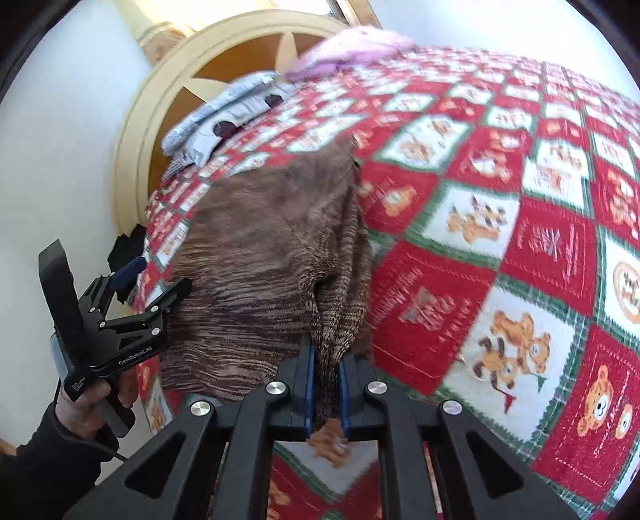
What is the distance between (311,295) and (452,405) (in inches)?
3.30

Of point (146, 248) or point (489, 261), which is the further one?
point (146, 248)

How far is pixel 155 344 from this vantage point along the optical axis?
0.15 metres

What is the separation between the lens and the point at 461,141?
23.3 centimetres

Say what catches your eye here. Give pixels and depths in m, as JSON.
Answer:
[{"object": "brown knit garment", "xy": [257, 256], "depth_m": 0.177}]

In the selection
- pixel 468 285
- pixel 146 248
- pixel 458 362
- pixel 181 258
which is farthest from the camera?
pixel 146 248

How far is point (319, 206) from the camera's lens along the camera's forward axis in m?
0.18

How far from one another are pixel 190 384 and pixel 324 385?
132 mm

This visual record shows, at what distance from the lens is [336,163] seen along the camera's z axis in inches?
7.96

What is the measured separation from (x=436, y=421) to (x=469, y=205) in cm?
18.0

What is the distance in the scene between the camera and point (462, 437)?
0.05 metres

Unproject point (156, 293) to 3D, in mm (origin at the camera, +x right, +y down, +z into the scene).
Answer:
(-238, 26, 293)

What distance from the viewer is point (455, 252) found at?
0.16 metres

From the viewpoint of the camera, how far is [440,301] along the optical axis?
14.6 cm

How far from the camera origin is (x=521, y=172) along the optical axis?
0.17m

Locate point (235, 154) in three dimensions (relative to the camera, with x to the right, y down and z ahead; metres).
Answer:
(-0.205, -0.283, 0.499)

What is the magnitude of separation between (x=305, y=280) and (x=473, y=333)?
10.4 cm

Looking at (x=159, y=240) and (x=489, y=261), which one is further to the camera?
(x=159, y=240)
